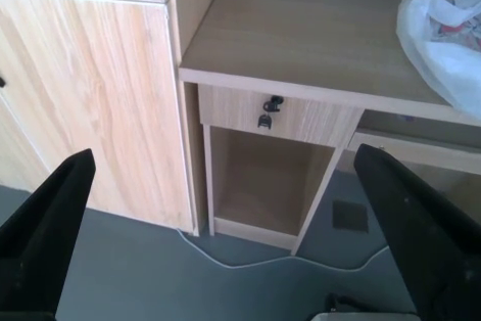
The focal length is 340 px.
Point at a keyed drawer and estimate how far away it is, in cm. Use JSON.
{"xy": [308, 121], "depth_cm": 62.2}
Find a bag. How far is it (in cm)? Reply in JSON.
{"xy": [459, 35], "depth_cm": 60.0}
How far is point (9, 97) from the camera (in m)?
0.783
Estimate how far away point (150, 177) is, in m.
0.885
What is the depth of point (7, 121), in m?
0.859
